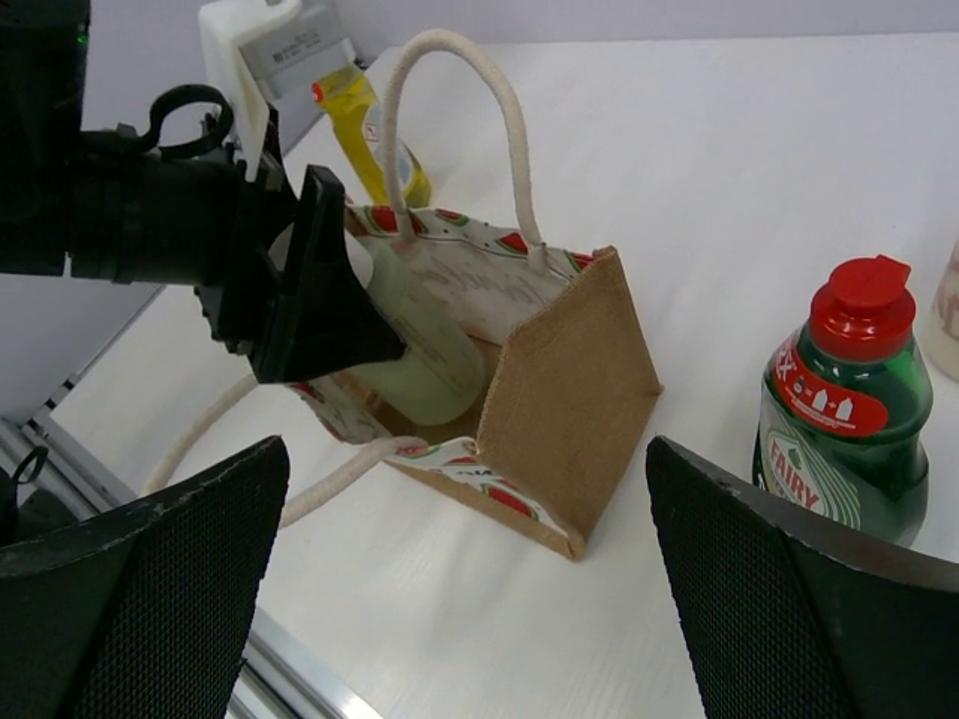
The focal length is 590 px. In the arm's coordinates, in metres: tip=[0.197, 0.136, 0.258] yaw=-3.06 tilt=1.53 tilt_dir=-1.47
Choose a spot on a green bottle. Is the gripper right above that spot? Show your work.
Green bottle: pixel (847, 390)
Going straight down, the gripper lands at: (620, 646)
Offset right in the image: about 0.113 m
Offset up in the image: about 0.041 m
Image right, in the arm's axes = (cos(yaw), sin(yaw)) = (cos(-3.06), sin(-3.06)) = (-0.997, -0.082)
Image up, in the arm's axes = (-sin(yaw), cos(yaw)) = (0.082, -0.997)
Move = offset right * image right + offset up * image up = 0.113 * (-0.997, -0.082) + 0.041 * (0.082, -0.997) = (-0.109, -0.050) m
New position = tip + move = (0.197, 0.136) + (-0.109, -0.050) = (0.088, 0.086) m
Length of the move = sqrt((-0.109)^2 + (-0.050)^2) = 0.120 m
Lined up (within 0.02 m)? 0.120 >= 0.02, so no
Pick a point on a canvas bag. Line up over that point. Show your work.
Canvas bag: pixel (537, 457)
Going straight down, the gripper lands at: (620, 646)
Offset right in the image: about -0.017 m
Offset up in the image: about 0.076 m
Image right, in the arm's axes = (cos(yaw), sin(yaw)) = (cos(-3.06), sin(-3.06)) = (-0.997, -0.082)
Image up, in the arm's axes = (-sin(yaw), cos(yaw)) = (0.082, -0.997)
Move = offset right * image right + offset up * image up = -0.017 * (-0.997, -0.082) + 0.076 * (0.082, -0.997) = (0.023, -0.074) m
New position = tip + move = (0.197, 0.136) + (0.023, -0.074) = (0.220, 0.062) m
Length of the move = sqrt(0.023^2 + (-0.074)^2) = 0.077 m
Lined up before the move (within 0.02 m)? 0.077 >= 0.02, so no
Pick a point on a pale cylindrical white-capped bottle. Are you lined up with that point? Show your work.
Pale cylindrical white-capped bottle: pixel (435, 382)
Going straight down, the gripper lands at: (620, 646)
Offset right in the image: about -0.076 m
Offset up in the image: about 0.134 m
Image right, in the arm's axes = (cos(yaw), sin(yaw)) = (cos(-3.06), sin(-3.06)) = (-0.997, -0.082)
Image up, in the arm's axes = (-sin(yaw), cos(yaw)) = (0.082, -0.997)
Move = offset right * image right + offset up * image up = -0.076 * (-0.997, -0.082) + 0.134 * (0.082, -0.997) = (0.087, -0.127) m
New position = tip + move = (0.197, 0.136) + (0.087, -0.127) = (0.284, 0.009) m
Length of the move = sqrt(0.087^2 + (-0.127)^2) = 0.154 m
Lined up (within 0.02 m)? 0.154 >= 0.02, so no
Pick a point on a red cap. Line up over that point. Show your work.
Red cap: pixel (863, 310)
Going straight down, the gripper lands at: (620, 646)
Offset right in the image: about 0.116 m
Offset up in the image: about 0.049 m
Image right, in the arm's axes = (cos(yaw), sin(yaw)) = (cos(-3.06), sin(-3.06)) = (-0.997, -0.082)
Image up, in the arm's axes = (-sin(yaw), cos(yaw)) = (0.082, -0.997)
Move = offset right * image right + offset up * image up = 0.116 * (-0.997, -0.082) + 0.049 * (0.082, -0.997) = (-0.112, -0.058) m
New position = tip + move = (0.197, 0.136) + (-0.112, -0.058) = (0.085, 0.078) m
Length of the move = sqrt((-0.112)^2 + (-0.058)^2) = 0.126 m
Lined up before the move (within 0.02 m)? 0.126 >= 0.02, so no
